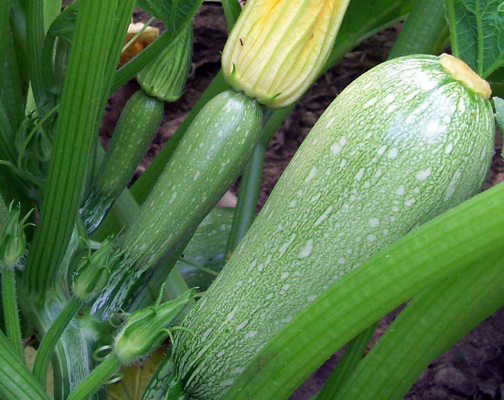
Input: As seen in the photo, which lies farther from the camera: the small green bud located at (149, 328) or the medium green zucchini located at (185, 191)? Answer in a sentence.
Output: The medium green zucchini is further.
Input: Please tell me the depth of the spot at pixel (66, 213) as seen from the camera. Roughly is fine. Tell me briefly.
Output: Somewhere near 428 mm.
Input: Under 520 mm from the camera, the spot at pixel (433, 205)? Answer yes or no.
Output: yes
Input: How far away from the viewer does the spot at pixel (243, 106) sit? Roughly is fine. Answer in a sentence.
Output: The spot at pixel (243, 106) sits about 475 mm away.
